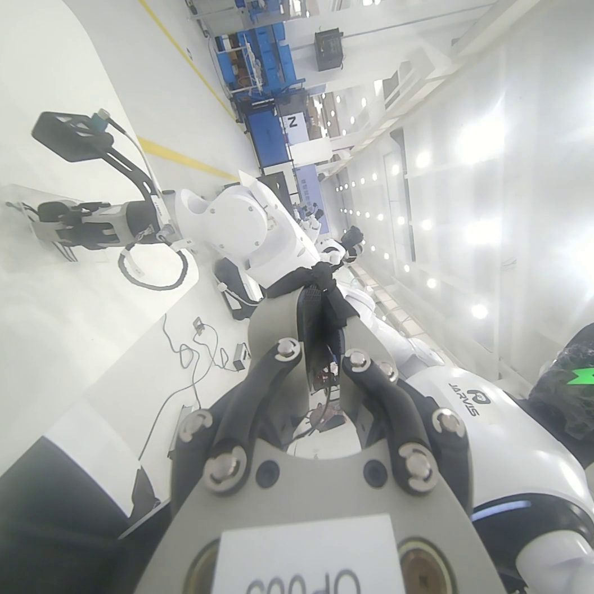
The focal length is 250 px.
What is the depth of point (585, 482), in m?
0.368
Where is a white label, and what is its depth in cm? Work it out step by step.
Position in the image: (348, 556)
Endpoints: (219, 554), (397, 554)
Apparent span = 397 − 219 = 178 px
Physical span ≈ 3.4 cm
Depth = focal length × physical span ÷ apparent span = 250 × 3.4 ÷ 178 = 4.8 cm
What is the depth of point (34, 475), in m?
0.492
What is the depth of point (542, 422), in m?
0.453
